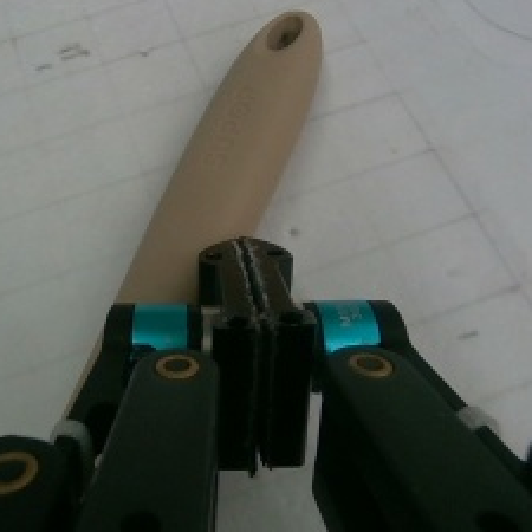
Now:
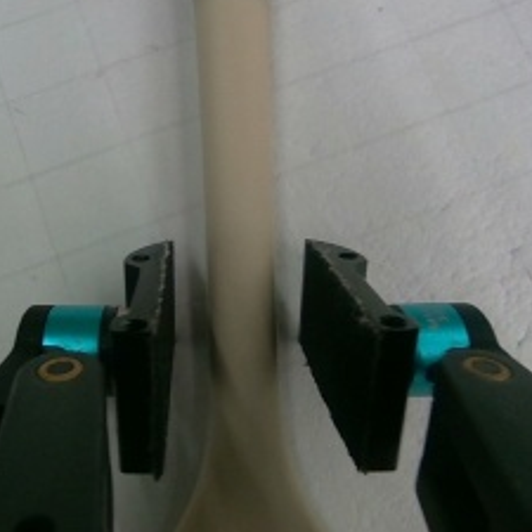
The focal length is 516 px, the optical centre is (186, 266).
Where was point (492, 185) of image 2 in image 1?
out of view
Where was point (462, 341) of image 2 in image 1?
on the gripper
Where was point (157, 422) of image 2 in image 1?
on the gripper
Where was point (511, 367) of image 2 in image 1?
on the gripper
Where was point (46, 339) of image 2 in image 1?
on the gripper
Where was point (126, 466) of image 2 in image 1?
on the gripper
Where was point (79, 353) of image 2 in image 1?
on the gripper
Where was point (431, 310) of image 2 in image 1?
on the gripper
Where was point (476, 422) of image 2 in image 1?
on the gripper
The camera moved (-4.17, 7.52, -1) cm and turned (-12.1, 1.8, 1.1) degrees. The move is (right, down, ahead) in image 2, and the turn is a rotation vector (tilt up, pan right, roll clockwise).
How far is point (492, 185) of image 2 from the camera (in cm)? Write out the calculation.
In image 1: out of view, so can't triangulate
Estimated depth ≈ 11.3 cm
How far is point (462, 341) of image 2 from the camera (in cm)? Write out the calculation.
In image 1: it moves with the camera, so can't triangulate
Estimated depth ≈ 7.0 cm
